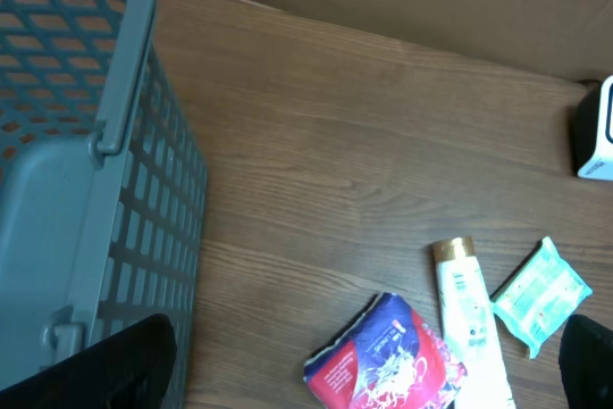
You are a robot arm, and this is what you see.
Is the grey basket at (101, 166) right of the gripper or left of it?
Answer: Left.
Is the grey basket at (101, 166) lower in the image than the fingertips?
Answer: No.
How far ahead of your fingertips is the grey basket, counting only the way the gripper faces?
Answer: Around 11.8 centimetres.
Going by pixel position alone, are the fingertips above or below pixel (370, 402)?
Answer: Above.
